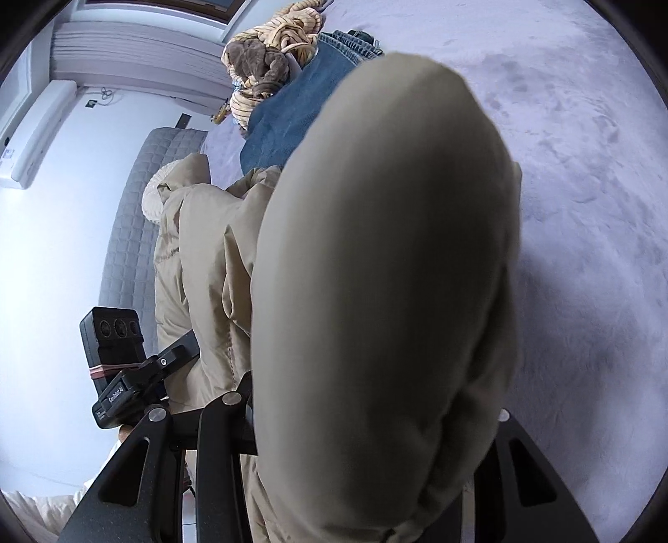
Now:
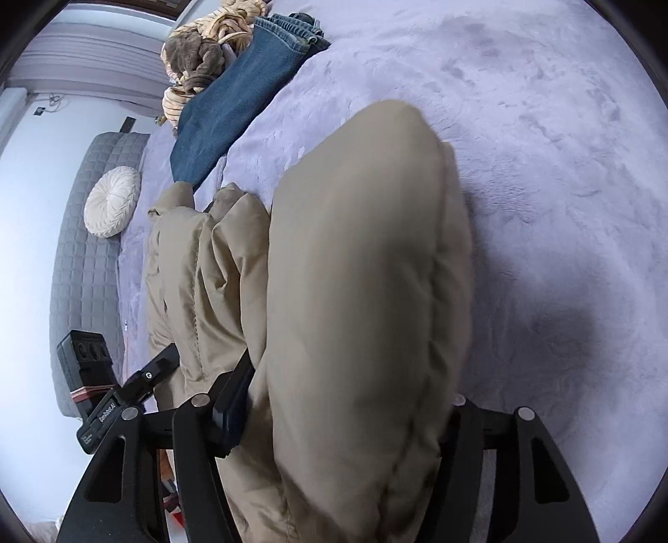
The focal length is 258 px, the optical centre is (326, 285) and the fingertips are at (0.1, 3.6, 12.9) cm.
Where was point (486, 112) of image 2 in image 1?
[516, 139]
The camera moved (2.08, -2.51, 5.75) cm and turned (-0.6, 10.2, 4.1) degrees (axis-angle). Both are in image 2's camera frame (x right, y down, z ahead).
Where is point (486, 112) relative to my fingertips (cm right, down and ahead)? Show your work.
Same point in image 1: (516, 139)
Lens distortion: too large to triangulate
Depth ≈ 10.9 cm
Right of the camera ≈ 9.9 cm
Down from the camera ≈ -10.7 cm
Offset = (right, down, depth) - fingertips = (9.9, -10.7, 10.9) - (0.1, 3.6, 12.9) = (9.8, -14.3, -2.0) cm
Between the fingers? no
